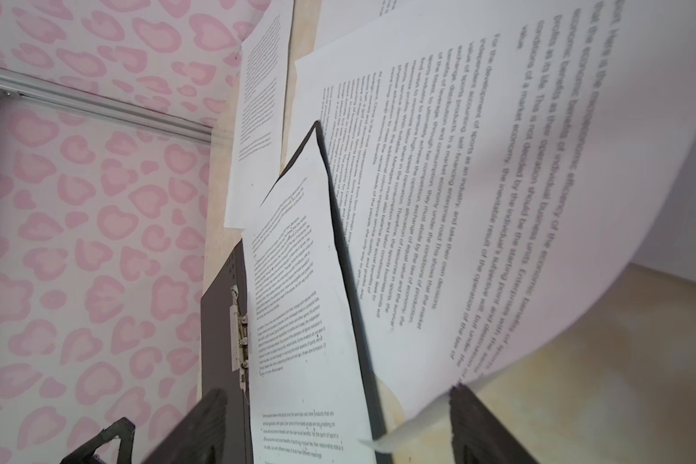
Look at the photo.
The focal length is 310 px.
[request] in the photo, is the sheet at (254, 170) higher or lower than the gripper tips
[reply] In the photo, the sheet at (254, 170) appears higher than the gripper tips.
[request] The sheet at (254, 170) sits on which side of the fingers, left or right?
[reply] left
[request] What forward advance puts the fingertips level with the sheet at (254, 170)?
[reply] Still 13.7 in.
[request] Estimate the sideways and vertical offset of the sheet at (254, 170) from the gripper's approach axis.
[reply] It's 4.2 in left and 1.4 in down in the gripper's frame.
